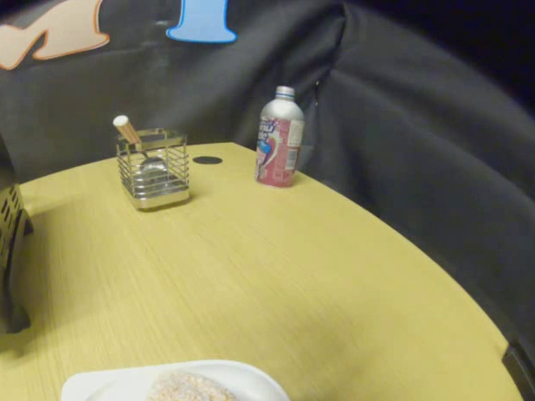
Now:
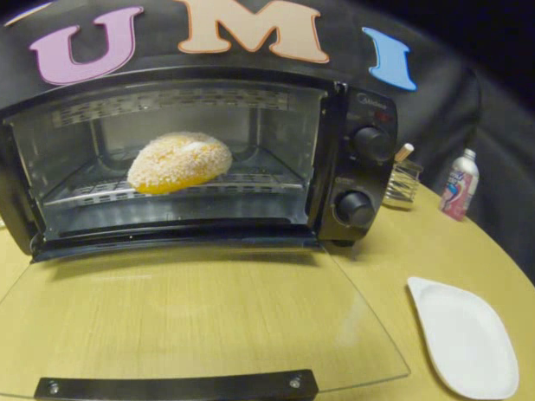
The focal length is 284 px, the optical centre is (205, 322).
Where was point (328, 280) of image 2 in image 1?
out of view
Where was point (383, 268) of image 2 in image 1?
[55, 354]
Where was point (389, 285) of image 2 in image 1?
[52, 387]
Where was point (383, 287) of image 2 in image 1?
[41, 394]
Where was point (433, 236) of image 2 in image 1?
[202, 236]
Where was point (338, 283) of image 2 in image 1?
out of view
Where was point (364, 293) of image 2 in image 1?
out of view
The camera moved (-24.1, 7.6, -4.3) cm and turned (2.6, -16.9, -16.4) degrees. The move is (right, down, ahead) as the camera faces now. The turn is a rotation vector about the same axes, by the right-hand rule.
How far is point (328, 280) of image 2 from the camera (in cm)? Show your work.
In image 1: out of view, so can't triangulate
Depth by eye ~ 23.5 cm
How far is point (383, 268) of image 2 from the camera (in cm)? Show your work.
In image 1: (55, 354)
Lens distortion: too large to triangulate
Depth by eye ~ 24.9 cm
